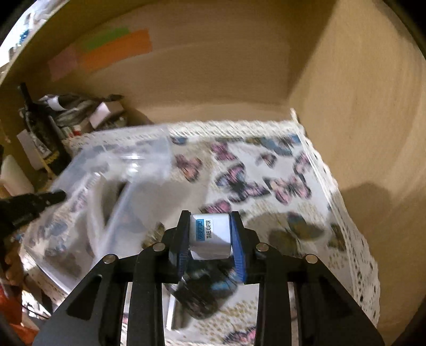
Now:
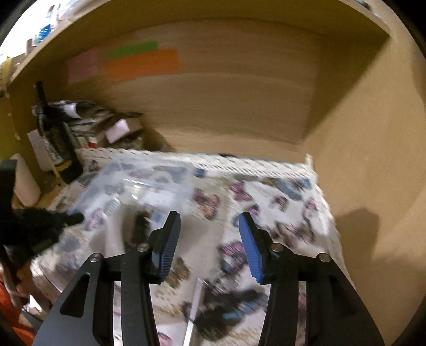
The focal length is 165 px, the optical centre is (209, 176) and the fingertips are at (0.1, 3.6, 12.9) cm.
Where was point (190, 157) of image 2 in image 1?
[171, 127]
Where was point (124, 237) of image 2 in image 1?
[106, 210]
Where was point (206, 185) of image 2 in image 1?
[188, 151]
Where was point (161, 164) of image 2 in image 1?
[143, 139]
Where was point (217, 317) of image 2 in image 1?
[204, 289]
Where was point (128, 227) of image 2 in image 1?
[111, 201]
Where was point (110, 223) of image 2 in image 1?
[92, 198]
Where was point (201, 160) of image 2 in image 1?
[182, 128]
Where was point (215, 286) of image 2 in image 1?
[200, 251]
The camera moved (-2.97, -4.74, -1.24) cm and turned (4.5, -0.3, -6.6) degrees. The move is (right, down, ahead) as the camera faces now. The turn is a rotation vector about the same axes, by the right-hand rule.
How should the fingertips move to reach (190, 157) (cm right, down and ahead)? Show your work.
Match in image 1: (171, 127)
Lens distortion: too large to triangulate
Estimated depth ≈ 36.5 cm
Right of the camera = (x - centre x) × depth / focal length = (190 - 209) × 36.5 / 165 = -4.2 cm
Down from the camera = (y - centre y) × depth / focal length = (157 - 176) × 36.5 / 165 = -4.2 cm
Offset = (right, down, depth) - fingertips = (-4.2, -4.2, 36.5) - (0.1, 3.6, 12.9) = (-4.3, -7.8, 23.6) cm
Between the fingers? no
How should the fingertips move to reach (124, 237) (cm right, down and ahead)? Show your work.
Match in image 1: (106, 210)
Lens distortion: too large to triangulate
Estimated depth ≈ 22.0 cm
Right of the camera ≈ -13.2 cm
Down from the camera ≈ 9.6 cm
Offset = (right, down, depth) - fingertips = (-13.2, 9.6, 22.0) - (0.1, 3.6, 12.9) = (-13.3, 6.0, 9.1) cm
Between the fingers? no
